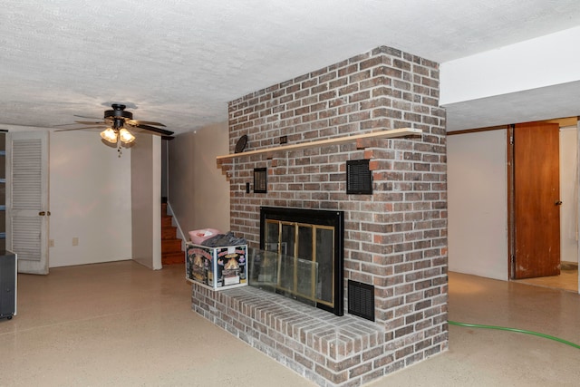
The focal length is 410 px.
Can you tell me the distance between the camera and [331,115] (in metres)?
3.00

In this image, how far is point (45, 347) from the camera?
10.2 feet

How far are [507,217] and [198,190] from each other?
4.37 meters

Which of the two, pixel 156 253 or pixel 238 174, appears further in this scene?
pixel 156 253

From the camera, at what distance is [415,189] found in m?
2.79

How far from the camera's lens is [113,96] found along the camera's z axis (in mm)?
3928

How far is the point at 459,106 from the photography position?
297 centimetres

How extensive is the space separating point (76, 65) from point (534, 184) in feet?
17.8

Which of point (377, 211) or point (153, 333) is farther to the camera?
point (153, 333)

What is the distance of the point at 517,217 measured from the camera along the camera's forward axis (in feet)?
17.1

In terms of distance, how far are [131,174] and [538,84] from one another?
615 centimetres

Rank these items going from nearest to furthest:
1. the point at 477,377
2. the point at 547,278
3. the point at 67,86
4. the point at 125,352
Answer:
the point at 477,377 < the point at 125,352 < the point at 67,86 < the point at 547,278

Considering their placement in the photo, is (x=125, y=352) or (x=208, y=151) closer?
(x=125, y=352)

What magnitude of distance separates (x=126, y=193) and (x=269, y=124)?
4.24m

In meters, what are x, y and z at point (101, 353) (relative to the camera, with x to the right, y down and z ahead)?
(-1.37, 1.17, 2.98)

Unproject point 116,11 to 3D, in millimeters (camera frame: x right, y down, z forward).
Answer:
(-882, -926, 2072)

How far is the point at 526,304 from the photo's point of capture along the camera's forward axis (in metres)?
4.10

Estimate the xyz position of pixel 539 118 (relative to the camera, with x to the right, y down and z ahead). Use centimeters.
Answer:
(206, -62, 337)

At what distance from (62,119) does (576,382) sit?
228 inches

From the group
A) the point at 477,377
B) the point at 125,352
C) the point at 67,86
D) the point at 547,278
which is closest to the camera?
the point at 477,377

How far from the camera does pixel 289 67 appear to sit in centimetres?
307

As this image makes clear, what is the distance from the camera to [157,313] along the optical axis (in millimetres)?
3941

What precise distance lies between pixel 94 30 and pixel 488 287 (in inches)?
187
